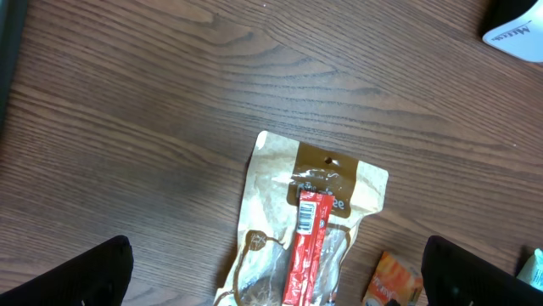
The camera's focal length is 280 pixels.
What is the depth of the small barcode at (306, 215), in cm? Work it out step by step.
Real span ≈ 3.3 cm
Edges: (304, 234), (308, 201)
Span in pixels = √((308 - 304)² + (234 - 201)²) = 33 px
Distance from the camera = focal length × real span / span in pixels = 280 × 3.3 / 33 = 28.0 cm
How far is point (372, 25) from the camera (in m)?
0.281
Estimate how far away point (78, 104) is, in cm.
24.9
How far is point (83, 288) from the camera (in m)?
0.074
